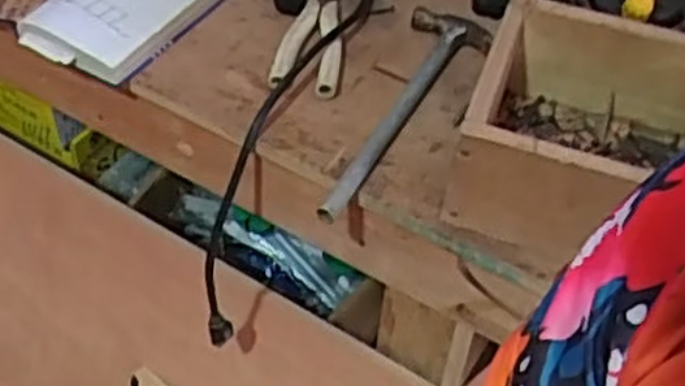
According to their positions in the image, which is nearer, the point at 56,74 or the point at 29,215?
the point at 56,74

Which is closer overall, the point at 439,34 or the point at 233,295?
the point at 439,34

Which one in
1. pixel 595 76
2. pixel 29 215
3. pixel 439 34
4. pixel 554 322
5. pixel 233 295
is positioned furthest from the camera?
pixel 29 215

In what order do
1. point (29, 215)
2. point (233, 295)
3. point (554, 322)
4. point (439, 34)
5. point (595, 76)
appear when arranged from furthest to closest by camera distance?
point (29, 215) → point (233, 295) → point (439, 34) → point (595, 76) → point (554, 322)

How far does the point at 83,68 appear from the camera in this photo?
0.96 m

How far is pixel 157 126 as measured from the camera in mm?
1000

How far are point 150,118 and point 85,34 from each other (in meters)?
0.11

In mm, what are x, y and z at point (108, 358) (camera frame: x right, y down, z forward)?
(-336, 237, 1351)

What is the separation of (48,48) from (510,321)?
53.6cm

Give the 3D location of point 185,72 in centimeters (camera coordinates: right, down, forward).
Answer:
(-16.4, -12.6, 97.7)

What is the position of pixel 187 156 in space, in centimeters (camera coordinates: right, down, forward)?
(-16.7, -3.9, 101.6)

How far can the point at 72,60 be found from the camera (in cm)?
95.2

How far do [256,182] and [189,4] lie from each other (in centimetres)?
21.4

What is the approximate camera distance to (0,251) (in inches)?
54.14

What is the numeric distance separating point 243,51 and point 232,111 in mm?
91

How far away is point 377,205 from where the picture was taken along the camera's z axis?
86.2 centimetres

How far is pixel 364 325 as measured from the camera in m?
1.21

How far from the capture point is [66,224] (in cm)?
128.5

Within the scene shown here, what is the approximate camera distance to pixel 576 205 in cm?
78.3

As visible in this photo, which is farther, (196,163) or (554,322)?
(196,163)

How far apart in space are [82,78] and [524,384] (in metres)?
0.73

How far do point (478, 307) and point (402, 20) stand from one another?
1.109ft

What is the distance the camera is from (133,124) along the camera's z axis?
3.359 feet
